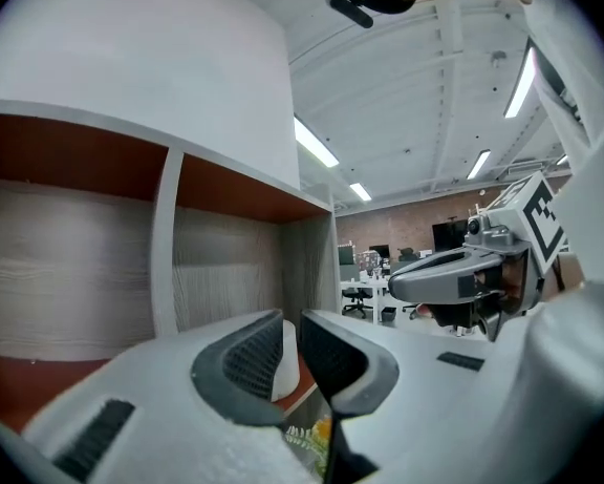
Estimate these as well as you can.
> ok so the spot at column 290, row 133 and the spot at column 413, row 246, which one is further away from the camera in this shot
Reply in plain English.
Of the spot at column 290, row 133 and the spot at column 413, row 246, the more distant from the viewpoint is the spot at column 413, row 246.
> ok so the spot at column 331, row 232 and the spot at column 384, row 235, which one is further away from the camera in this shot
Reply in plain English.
Of the spot at column 331, row 232 and the spot at column 384, row 235, the more distant from the viewpoint is the spot at column 384, row 235.
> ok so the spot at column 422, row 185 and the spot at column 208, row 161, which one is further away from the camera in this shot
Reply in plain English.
Of the spot at column 422, row 185 and the spot at column 208, row 161, the more distant from the viewpoint is the spot at column 422, row 185.
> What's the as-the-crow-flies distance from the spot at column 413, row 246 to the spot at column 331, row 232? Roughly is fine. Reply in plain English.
The spot at column 413, row 246 and the spot at column 331, row 232 sit about 16 feet from each other.
